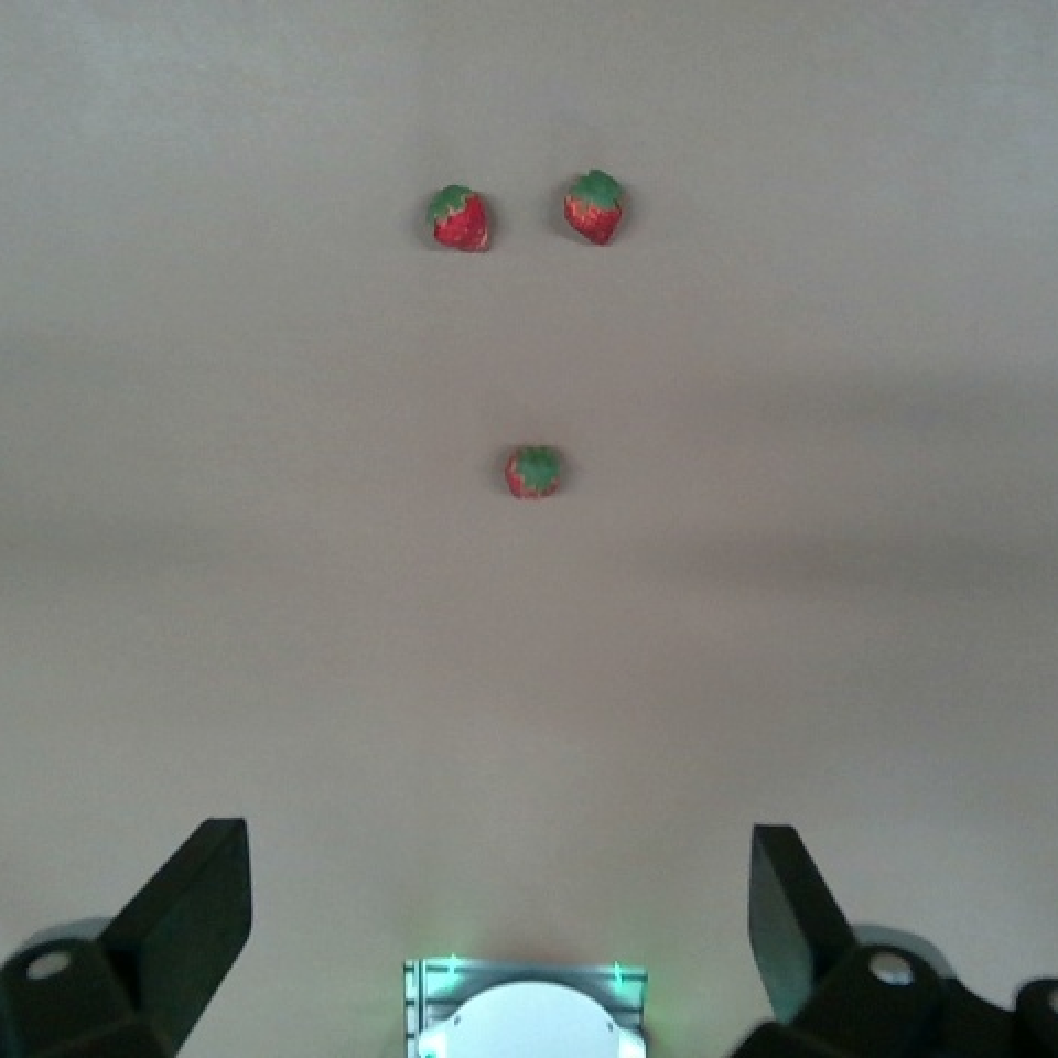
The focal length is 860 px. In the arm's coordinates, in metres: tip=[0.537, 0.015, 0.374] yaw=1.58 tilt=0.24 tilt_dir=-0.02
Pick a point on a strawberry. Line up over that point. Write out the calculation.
Strawberry: pixel (455, 210)
Spot straight below the gripper: (544, 416)
Offset right in the image ≈ -0.044 m
Offset up in the image ≈ 0.116 m
Image right, in the arm's axes = (cos(yaw), sin(yaw)) = (cos(1.58), sin(1.58)) = (-0.009, 1.000)
Image up, in the arm's axes = (-sin(yaw), cos(yaw)) = (-1.000, -0.009)
Move = offset right × image right + offset up × image up = -0.044 × (-0.009, 1.000) + 0.116 × (-1.000, -0.009) = (-0.116, -0.045) m
New position = tip + move = (0.537, 0.015) + (-0.116, -0.045) = (0.421, -0.030) m
Distance to move = √((-0.116)² + (-0.045)²) = 0.124 m
Lined up before the move (within 0.02 m)? 0.124 ≥ 0.02, so no
